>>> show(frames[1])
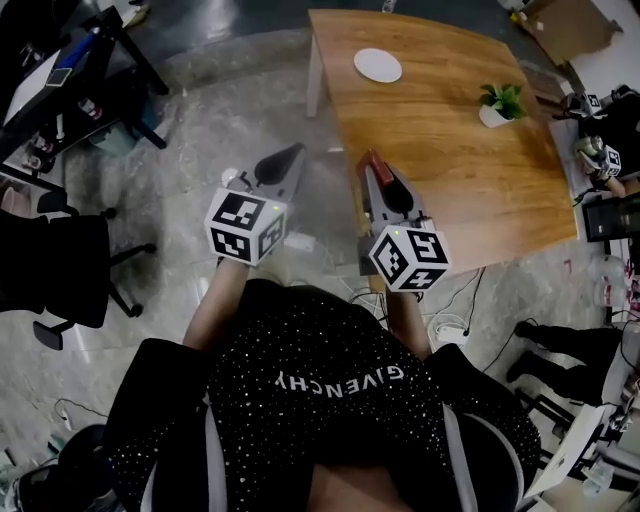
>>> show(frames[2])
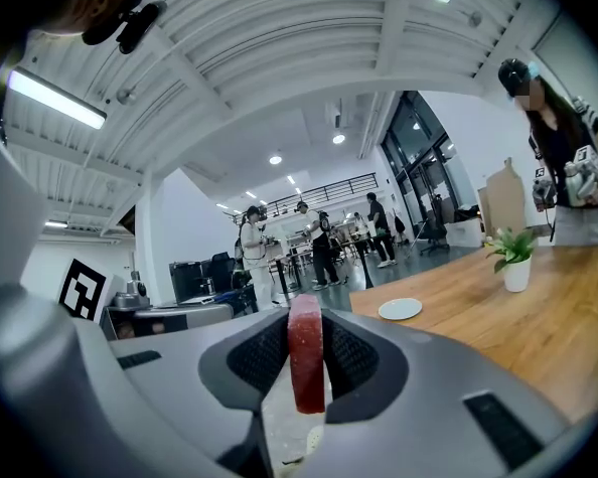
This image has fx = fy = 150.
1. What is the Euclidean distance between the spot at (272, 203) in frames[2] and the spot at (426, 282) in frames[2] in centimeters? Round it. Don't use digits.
Six hundred seventy-four centimetres.
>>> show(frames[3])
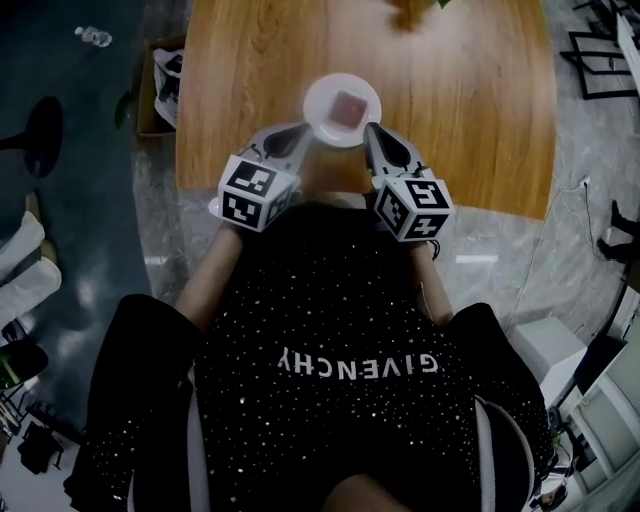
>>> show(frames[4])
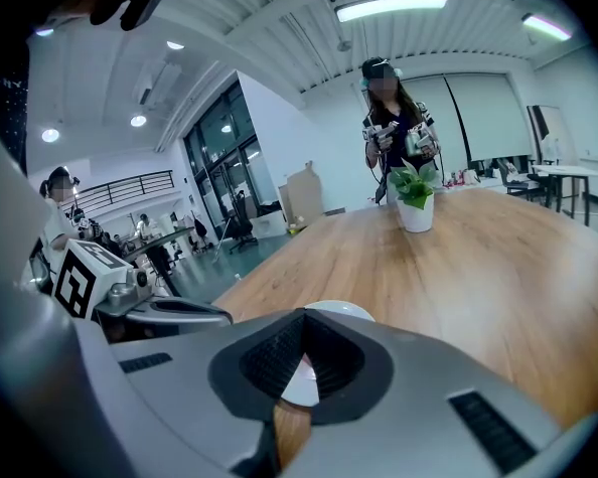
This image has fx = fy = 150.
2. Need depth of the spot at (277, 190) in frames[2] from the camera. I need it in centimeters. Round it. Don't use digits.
Six hundred eighty-one centimetres.
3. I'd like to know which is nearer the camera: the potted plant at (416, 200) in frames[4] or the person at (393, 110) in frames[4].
The potted plant.
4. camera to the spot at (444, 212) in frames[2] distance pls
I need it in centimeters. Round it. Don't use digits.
Two hundred ninety-four centimetres.
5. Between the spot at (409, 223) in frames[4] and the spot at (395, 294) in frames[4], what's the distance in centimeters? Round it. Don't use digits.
Twenty-six centimetres.
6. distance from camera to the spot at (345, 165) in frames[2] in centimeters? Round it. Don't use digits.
Six hundred thirty-three centimetres.
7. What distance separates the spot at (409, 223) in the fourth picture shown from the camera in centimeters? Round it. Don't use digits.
Thirty-seven centimetres.
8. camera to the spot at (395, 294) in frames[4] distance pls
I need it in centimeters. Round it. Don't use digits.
Twenty-two centimetres.
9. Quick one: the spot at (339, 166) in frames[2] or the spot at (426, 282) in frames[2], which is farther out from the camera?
The spot at (339, 166) in frames[2].
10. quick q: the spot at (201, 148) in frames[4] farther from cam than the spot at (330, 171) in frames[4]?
Yes.
